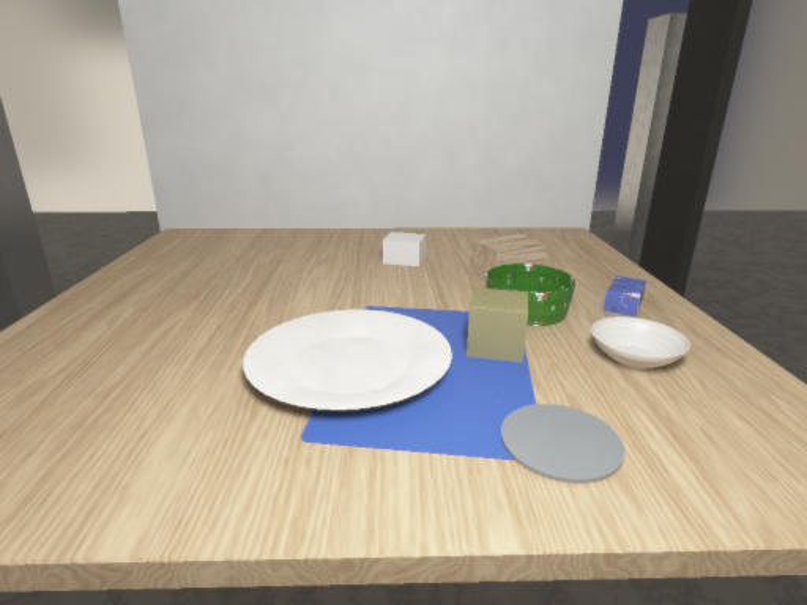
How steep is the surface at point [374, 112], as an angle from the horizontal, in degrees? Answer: 90
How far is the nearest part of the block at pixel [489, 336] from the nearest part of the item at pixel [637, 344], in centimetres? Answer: 7.4
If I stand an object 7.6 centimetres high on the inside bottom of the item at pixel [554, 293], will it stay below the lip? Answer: No.
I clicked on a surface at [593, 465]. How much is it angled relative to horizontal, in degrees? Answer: 0
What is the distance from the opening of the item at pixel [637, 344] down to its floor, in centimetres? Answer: 2.7
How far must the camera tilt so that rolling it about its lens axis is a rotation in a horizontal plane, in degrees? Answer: 67
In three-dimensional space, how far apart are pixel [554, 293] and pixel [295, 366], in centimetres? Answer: 32.6
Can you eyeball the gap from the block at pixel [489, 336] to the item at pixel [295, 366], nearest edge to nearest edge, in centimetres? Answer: 2.2
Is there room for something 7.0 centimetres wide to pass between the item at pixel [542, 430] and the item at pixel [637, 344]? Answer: Yes.
